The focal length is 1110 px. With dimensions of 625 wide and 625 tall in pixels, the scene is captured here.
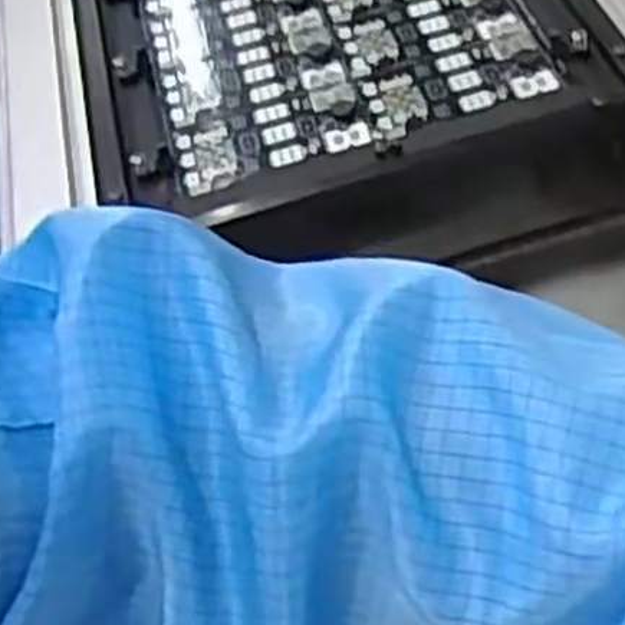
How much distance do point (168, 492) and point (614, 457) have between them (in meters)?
0.099

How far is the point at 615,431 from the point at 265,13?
0.477m

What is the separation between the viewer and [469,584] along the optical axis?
0.817ft

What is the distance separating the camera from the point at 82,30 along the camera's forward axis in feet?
2.293

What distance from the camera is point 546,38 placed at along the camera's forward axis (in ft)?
1.911

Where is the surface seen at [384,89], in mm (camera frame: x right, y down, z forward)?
(39, -117, 586)

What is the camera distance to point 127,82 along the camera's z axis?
641mm

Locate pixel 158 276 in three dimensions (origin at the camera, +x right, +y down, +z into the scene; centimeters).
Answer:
(-3.6, -0.8, 27.3)

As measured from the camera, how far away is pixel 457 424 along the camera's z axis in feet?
0.831

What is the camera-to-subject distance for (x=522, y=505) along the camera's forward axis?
0.244m

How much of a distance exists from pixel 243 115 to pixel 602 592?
0.415 meters

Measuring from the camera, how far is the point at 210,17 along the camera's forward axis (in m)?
0.682

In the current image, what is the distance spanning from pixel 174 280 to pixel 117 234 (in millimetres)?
17

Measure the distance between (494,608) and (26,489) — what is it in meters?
0.106

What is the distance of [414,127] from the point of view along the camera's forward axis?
562mm

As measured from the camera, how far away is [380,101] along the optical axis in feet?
1.903

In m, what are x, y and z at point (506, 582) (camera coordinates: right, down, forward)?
(0.044, 0.061, 0.245)

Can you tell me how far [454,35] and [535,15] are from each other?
46 mm
